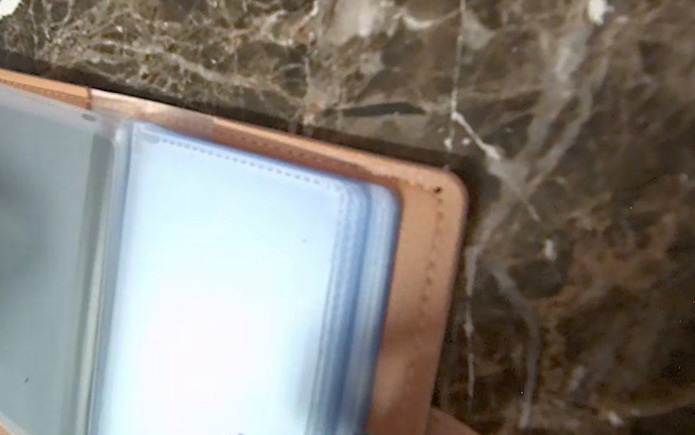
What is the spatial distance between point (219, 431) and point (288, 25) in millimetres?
83

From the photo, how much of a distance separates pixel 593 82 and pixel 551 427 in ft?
0.18

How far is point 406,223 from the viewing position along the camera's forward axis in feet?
0.35

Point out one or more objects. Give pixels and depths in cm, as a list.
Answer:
- open card holder [430,253]: 10.5 cm

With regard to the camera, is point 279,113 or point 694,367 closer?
point 694,367

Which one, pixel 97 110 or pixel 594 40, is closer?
pixel 594 40

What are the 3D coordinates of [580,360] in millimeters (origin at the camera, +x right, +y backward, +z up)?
(37, -100, -21)

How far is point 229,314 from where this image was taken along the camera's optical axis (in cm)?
12.1

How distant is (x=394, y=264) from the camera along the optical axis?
0.11m

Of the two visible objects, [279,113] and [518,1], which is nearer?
[518,1]

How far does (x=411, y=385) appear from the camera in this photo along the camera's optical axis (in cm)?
10.7

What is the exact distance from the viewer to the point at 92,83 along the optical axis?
0.480ft

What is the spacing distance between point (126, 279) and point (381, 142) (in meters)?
0.07

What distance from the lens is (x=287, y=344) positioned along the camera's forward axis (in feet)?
0.38

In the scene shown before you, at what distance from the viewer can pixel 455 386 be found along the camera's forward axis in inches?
4.33

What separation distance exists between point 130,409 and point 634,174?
0.388 ft

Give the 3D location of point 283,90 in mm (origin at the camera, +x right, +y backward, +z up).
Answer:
(-14, -119, 26)

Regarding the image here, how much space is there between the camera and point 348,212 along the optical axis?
106mm
